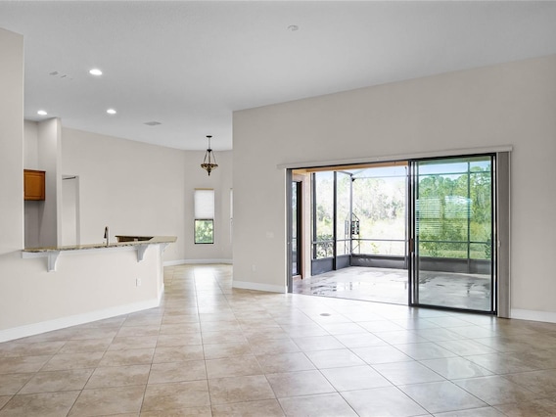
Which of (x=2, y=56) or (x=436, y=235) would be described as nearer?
(x=2, y=56)

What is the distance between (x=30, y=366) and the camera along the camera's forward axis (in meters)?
3.84

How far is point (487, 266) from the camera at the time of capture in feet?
18.2

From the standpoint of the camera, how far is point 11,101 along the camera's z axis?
4.69 m

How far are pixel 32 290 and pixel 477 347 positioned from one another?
4.85 metres

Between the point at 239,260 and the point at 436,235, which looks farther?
the point at 239,260

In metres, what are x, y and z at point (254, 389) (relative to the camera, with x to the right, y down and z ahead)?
(-0.18, 1.40, 3.26)

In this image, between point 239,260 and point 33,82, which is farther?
point 239,260

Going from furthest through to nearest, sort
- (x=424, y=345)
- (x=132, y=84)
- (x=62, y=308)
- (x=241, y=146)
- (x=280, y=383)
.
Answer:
1. (x=241, y=146)
2. (x=132, y=84)
3. (x=62, y=308)
4. (x=424, y=345)
5. (x=280, y=383)

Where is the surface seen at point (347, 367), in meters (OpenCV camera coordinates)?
(0.62, 1.41, 3.69)

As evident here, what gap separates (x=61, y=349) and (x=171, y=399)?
1.86 meters

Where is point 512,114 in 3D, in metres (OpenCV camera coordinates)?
(3.01, -1.21, 5.29)

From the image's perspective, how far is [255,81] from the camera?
618cm

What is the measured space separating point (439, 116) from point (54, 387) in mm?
5419

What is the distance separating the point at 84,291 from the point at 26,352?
1.24 meters

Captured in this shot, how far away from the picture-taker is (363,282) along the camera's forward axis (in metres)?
8.59

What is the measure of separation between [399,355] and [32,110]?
7.59 meters

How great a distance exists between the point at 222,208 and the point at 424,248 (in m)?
7.23

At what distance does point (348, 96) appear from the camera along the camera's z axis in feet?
21.7

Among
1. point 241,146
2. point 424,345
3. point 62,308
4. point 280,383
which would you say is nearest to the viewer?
point 280,383

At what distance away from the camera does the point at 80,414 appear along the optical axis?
2.89 metres

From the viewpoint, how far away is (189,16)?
4.20 metres

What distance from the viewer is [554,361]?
3733 millimetres
